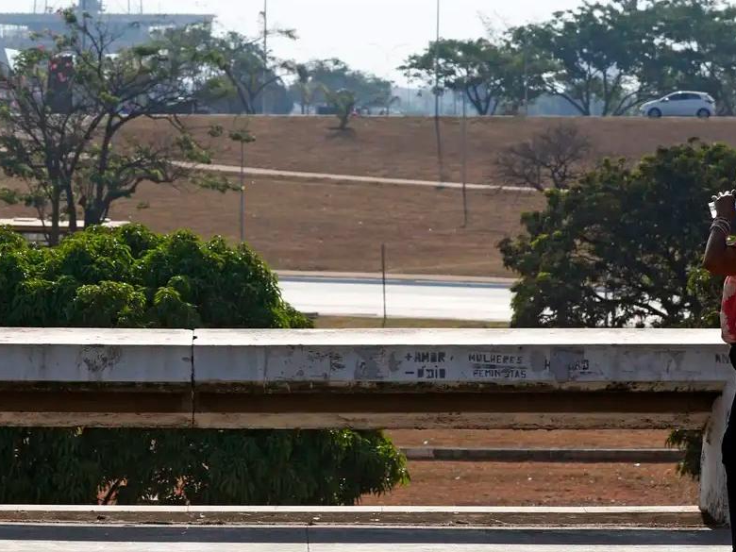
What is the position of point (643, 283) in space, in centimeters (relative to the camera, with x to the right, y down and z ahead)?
(602, 17, 3428)

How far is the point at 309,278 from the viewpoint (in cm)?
5301

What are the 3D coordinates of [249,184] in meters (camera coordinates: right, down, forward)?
(-5.42, -4.19, 71.78)

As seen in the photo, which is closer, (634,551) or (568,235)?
(634,551)

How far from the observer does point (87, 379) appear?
18.7 ft

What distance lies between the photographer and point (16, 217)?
2450 inches

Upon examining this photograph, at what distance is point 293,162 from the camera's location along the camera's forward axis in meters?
79.6

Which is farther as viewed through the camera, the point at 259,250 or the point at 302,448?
the point at 259,250

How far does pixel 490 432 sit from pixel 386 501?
28.0ft

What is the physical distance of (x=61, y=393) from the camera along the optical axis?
5.88 meters

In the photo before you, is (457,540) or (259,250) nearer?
(457,540)

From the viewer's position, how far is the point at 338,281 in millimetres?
52413

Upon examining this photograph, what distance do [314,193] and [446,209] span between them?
20.2 feet

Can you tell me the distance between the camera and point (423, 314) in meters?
42.1

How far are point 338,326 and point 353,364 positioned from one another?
112 feet

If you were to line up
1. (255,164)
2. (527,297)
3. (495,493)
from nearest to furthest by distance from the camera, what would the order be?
(495,493) < (527,297) < (255,164)

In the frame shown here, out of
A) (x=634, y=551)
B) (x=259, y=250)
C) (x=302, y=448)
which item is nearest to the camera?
(x=634, y=551)

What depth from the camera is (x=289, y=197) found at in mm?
69022

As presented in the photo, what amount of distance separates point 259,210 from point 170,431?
5321cm

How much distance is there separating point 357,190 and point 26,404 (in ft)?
217

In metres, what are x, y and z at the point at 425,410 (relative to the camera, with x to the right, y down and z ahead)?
(0.22, 0.51, 5.91)

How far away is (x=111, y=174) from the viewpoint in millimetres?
48236

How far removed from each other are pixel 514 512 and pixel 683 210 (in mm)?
29693
